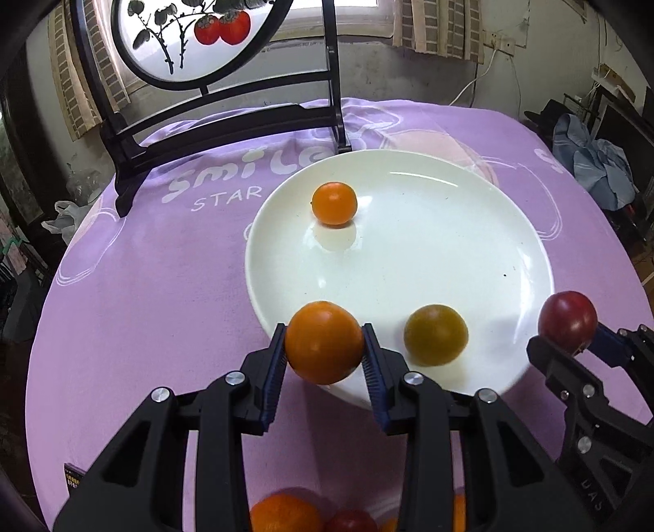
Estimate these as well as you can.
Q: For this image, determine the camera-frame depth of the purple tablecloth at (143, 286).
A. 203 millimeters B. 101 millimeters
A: A
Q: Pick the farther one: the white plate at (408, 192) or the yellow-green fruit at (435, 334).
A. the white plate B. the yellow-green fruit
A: A
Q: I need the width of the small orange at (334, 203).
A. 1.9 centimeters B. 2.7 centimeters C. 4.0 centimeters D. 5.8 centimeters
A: C
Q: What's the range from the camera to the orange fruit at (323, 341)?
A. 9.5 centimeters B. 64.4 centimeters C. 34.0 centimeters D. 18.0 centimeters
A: A
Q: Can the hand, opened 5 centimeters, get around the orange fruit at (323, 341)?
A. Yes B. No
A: A
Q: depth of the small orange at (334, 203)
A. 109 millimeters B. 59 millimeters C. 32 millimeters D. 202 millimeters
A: D
